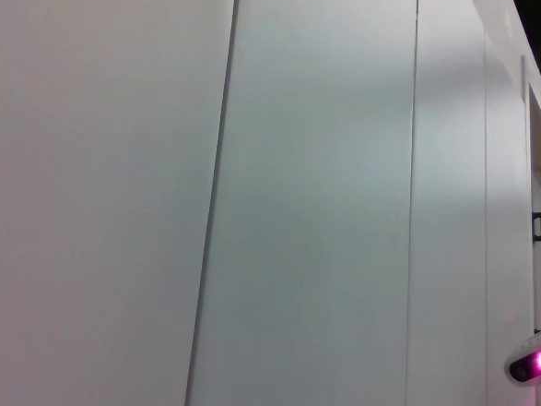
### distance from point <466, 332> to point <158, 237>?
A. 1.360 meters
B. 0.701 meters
B.

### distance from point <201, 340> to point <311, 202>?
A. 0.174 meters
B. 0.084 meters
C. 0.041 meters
A.

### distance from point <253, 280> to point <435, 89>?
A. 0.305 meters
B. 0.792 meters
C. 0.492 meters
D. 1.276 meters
C.

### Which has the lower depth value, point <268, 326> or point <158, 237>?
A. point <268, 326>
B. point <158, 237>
B.

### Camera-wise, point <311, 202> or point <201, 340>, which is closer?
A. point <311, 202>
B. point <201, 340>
B.

